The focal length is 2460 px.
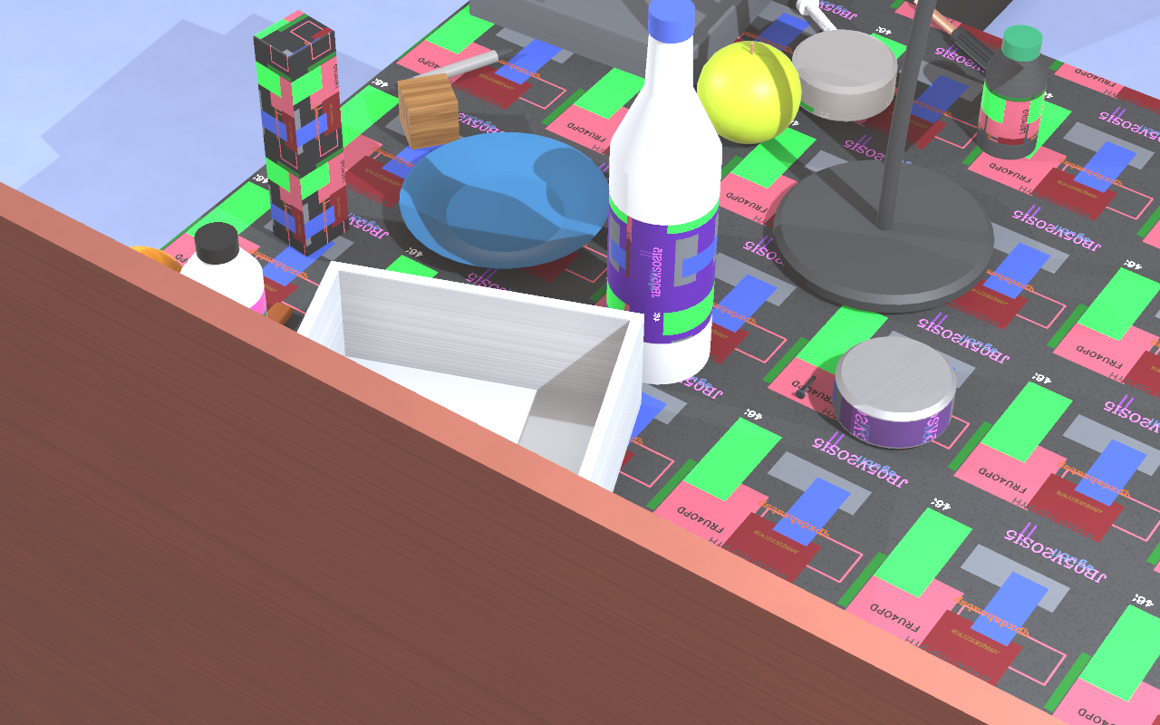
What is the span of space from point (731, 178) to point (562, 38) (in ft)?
0.707

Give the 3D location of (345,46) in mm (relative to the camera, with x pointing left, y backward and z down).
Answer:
(310, -3257, -417)

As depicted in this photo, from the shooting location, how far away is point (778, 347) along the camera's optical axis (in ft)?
5.883

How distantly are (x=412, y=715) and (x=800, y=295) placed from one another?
1.992 feet

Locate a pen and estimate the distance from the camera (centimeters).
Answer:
[469,63], 202.1 centimeters

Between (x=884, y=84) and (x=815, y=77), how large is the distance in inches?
2.21

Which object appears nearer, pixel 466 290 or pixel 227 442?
pixel 227 442

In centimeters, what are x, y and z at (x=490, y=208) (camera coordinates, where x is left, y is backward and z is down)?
(6.9, -189.6, -11.8)

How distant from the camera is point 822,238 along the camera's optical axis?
6.080 ft

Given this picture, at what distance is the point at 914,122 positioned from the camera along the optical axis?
1984 millimetres

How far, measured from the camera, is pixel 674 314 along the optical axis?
1.719 metres

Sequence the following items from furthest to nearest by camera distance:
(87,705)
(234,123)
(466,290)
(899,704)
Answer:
(234,123)
(466,290)
(87,705)
(899,704)

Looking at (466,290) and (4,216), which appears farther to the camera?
(466,290)

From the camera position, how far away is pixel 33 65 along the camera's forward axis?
3221 millimetres

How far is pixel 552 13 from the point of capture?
203.3 cm

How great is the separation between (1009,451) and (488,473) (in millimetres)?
655

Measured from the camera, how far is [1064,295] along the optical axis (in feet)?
6.024

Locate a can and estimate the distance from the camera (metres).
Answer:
[845,74], 1.972 metres

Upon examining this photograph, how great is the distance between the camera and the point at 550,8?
203.2 cm
